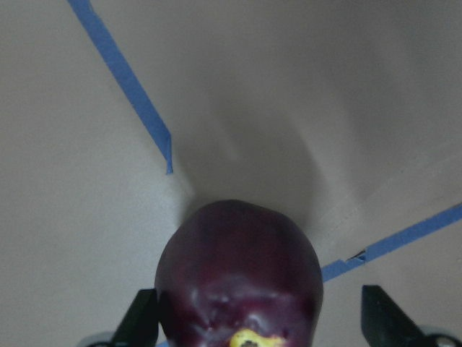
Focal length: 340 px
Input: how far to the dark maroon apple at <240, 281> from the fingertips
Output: About 32mm
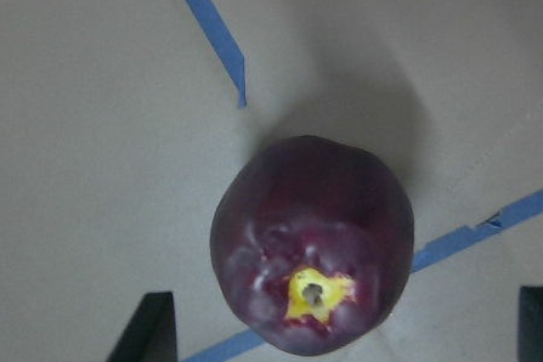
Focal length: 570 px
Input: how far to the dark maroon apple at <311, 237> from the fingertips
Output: About 25mm
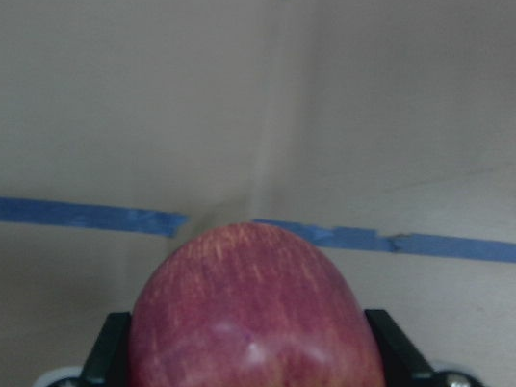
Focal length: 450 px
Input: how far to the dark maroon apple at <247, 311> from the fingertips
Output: About 45mm
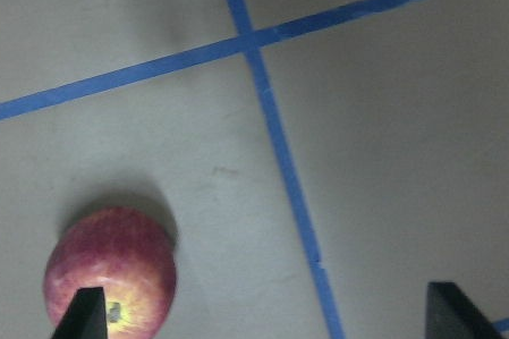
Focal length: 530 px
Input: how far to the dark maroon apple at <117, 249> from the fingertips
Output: About 138mm
